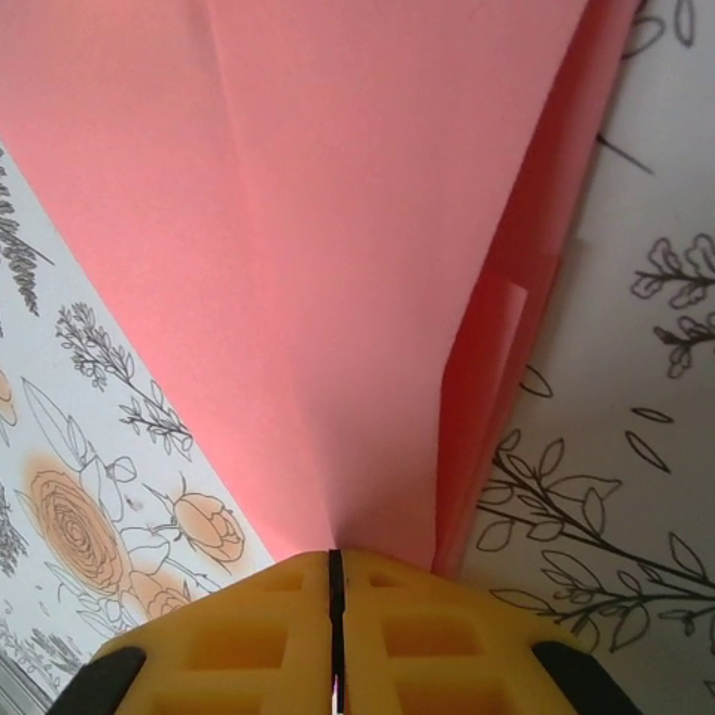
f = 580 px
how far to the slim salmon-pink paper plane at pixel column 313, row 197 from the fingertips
2.3 inches, roughly.

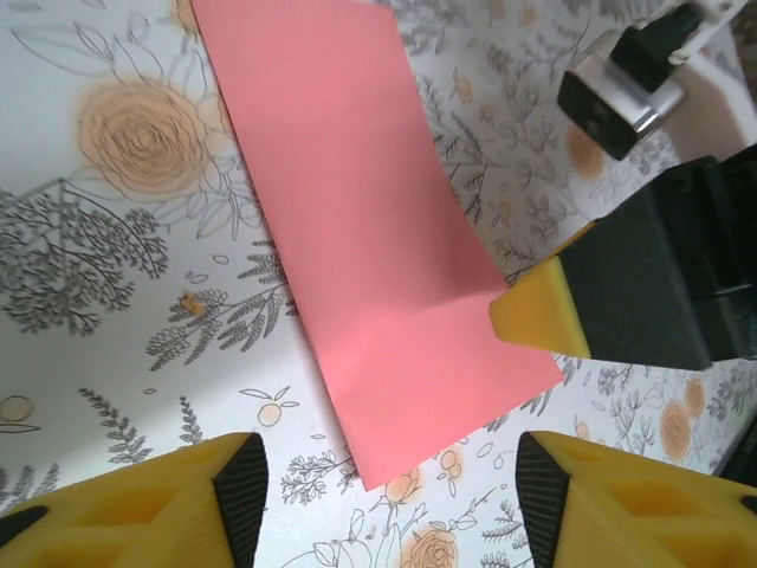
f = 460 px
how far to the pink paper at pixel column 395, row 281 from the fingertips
4.5 inches, roughly.

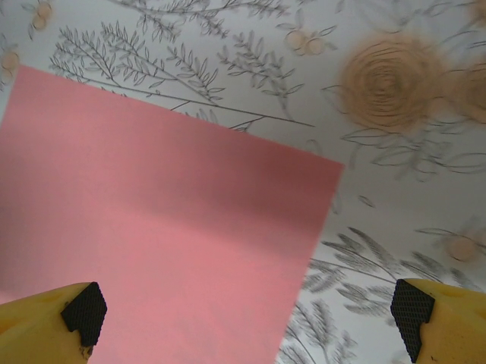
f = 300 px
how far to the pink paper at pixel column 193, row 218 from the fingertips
2.6 inches, roughly.

